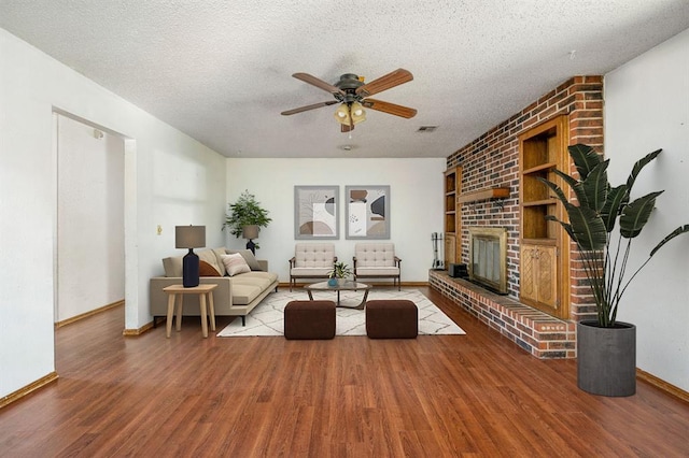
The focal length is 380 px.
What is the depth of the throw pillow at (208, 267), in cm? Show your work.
Opposite edges: (199, 274), (221, 274)
Physical size ~ 28.9 cm
Apparent size = 221 - 199 = 22 px
Distance from the camera = focal length * physical size / apparent size = 380 * 28.9 / 22 = 499.2 cm
